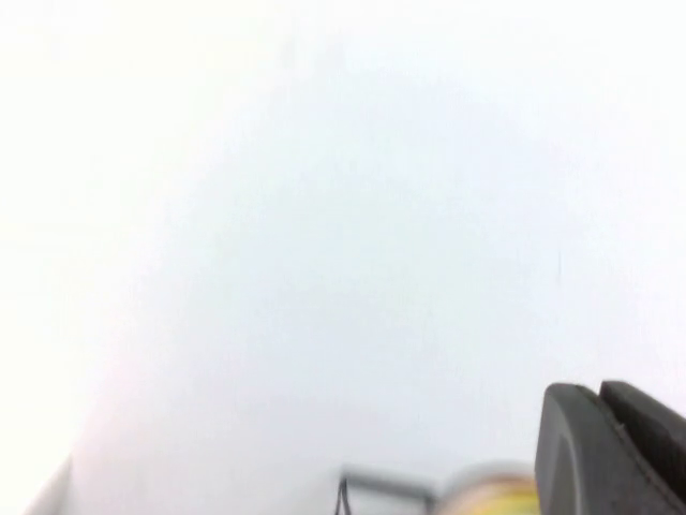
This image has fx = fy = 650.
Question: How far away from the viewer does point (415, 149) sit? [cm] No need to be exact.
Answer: 53 cm

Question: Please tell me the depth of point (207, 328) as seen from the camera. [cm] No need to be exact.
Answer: 56 cm

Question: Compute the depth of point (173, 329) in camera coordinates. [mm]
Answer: 565 mm

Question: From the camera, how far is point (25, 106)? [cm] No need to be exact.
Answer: 53 cm

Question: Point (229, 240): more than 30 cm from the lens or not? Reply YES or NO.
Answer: YES

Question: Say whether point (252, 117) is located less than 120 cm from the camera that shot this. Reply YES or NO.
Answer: YES

